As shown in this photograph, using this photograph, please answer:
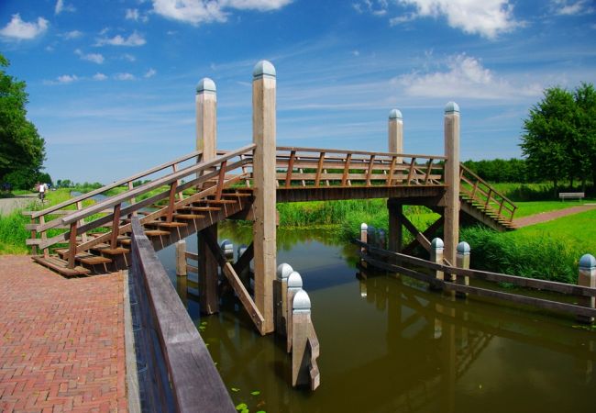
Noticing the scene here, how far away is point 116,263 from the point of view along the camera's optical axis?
7164mm

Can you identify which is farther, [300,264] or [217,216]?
[300,264]

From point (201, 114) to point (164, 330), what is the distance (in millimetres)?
8869

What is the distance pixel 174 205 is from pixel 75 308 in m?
2.89

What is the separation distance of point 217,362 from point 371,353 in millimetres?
3059

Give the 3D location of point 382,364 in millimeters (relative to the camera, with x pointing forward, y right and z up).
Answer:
(8078, 1620, -3022)

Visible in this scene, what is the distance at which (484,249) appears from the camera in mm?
14398

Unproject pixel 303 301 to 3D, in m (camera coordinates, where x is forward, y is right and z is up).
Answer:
(6.48, 0.08, -1.45)

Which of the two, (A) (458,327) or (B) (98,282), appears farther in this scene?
(A) (458,327)

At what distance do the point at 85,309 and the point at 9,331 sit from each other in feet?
2.77

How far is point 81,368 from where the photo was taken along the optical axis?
12.0ft

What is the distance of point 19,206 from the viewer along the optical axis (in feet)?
57.1

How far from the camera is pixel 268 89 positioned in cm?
845

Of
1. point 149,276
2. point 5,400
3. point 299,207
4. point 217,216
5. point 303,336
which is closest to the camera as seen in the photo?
point 149,276

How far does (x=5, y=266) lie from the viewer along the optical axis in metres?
8.43

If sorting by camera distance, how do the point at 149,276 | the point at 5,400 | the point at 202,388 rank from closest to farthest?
1. the point at 202,388
2. the point at 149,276
3. the point at 5,400

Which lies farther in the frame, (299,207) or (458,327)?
(299,207)

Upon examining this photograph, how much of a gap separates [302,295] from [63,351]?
3.43 metres

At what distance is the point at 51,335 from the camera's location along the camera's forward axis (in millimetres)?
4477

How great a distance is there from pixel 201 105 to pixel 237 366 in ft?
19.0

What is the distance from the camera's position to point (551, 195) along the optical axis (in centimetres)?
3325

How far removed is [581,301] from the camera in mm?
9516

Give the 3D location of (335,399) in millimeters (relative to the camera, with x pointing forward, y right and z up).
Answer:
(6641, 583, -3031)
